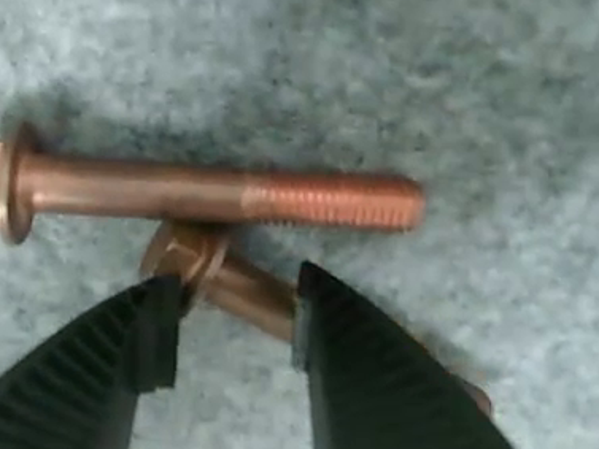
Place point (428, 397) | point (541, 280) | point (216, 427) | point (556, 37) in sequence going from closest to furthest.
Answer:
1. point (428, 397)
2. point (556, 37)
3. point (541, 280)
4. point (216, 427)

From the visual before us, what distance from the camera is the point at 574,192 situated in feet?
0.418

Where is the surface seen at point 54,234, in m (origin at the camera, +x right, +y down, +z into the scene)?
(-0.046, 0.002, 0.132)

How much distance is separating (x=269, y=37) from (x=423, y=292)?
58 mm

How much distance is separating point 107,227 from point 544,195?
77mm

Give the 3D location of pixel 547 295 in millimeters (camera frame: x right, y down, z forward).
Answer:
(45, 13, 140)

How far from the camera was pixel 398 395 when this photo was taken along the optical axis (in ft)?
0.291

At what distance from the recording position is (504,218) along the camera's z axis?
0.428ft

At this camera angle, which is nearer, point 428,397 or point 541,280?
point 428,397

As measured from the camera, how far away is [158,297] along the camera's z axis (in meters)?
0.114

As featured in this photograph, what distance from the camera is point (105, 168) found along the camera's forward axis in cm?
11.5

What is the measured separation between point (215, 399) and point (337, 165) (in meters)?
0.063

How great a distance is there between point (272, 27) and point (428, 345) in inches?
2.86

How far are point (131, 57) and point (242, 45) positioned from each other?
18 mm

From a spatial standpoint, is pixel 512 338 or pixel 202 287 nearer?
pixel 202 287

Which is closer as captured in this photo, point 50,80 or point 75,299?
point 50,80

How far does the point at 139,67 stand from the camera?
11.3 cm

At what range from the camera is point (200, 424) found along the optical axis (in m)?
0.162

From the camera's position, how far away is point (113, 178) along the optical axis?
0.376 feet

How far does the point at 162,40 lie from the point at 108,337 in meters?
0.047

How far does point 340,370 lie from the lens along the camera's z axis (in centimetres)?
9.4

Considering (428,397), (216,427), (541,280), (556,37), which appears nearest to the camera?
(428,397)

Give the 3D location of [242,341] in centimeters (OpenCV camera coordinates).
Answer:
(-1.2, 2.4, 14.7)
